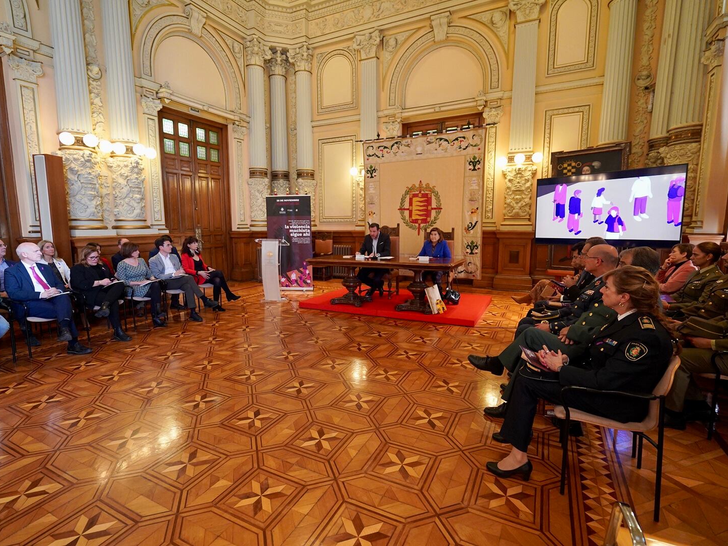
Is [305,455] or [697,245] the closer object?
[305,455]

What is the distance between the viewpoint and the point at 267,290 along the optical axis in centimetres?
619

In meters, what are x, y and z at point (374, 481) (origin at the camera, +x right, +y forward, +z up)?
(0.05, 1.90, -1.08)

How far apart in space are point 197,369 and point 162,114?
5597mm

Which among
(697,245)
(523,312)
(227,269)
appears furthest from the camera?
(227,269)

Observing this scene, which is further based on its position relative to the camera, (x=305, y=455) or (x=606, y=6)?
(x=606, y=6)

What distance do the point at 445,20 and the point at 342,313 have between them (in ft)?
20.8

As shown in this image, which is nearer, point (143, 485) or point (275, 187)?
point (143, 485)

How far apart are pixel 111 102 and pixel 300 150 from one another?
409cm

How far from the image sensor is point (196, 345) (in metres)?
4.03

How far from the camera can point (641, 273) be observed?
5.62 ft

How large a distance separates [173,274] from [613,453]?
4.97 metres

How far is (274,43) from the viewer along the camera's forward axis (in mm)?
8441

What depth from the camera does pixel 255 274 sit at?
8622 millimetres

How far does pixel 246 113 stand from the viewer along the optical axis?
829cm

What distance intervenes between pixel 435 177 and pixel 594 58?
3.32 m

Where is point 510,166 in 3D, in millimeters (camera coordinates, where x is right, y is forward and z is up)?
(2797, 7076, 2040)

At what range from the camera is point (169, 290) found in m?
4.90

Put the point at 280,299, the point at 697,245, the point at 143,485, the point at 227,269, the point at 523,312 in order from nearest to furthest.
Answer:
1. the point at 143,485
2. the point at 697,245
3. the point at 523,312
4. the point at 280,299
5. the point at 227,269

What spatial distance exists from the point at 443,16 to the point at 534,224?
4574mm

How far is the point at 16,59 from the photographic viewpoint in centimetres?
471

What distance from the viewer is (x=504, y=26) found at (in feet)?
23.1

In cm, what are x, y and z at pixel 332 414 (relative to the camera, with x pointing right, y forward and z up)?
(-22, 255, -99)
